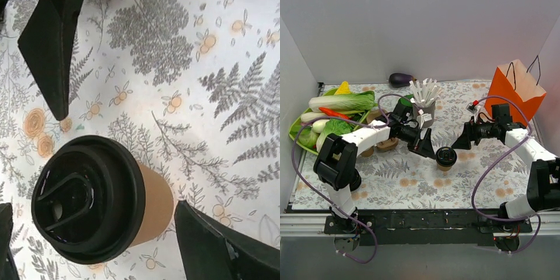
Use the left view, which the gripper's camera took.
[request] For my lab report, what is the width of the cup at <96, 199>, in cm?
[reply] 8
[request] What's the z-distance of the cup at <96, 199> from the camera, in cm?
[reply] 19
